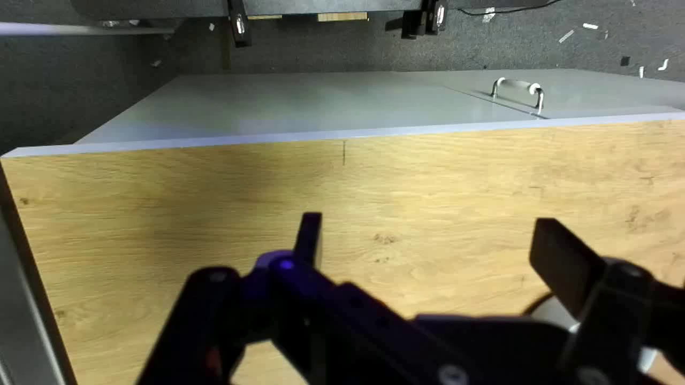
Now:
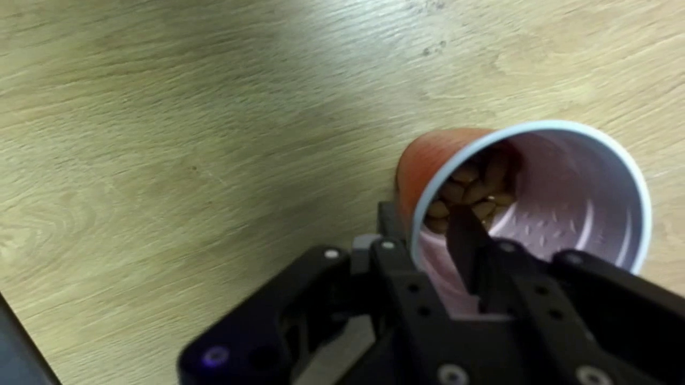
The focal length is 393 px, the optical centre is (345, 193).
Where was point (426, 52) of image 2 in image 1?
[377, 261]
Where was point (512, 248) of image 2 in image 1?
on the gripper
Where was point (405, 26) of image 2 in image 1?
[371, 247]
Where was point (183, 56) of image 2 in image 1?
[242, 238]
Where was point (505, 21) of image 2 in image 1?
[421, 254]
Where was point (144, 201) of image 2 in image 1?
hidden
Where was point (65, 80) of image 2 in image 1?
[163, 237]
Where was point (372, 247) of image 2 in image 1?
on the gripper
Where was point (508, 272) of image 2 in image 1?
on the gripper
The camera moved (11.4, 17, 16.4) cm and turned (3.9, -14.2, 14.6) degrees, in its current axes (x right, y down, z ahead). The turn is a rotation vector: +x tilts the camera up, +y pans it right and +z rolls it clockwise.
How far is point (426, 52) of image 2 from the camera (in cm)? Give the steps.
Match in image 1: (377, 261)
Lens distortion: small
With the camera's turn undone = (377, 261) rotated by (-3.9, 14.2, -14.6) degrees = (501, 270)
Shift in y = 270 - 52 = 218 px
Pixels from centre = 270 - 193 = 77 px
Depth = (focal length * move down - pixels from centre * move ahead) / shift = (393 * 17 - 77 * 16.4) / 218 = (6681 - 1262.8) / 218 = 5418.2 / 218 = 24.9 cm
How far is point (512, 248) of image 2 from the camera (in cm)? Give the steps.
Match in image 1: it moves with the camera, so can't triangulate
Depth ~ 12.7 cm
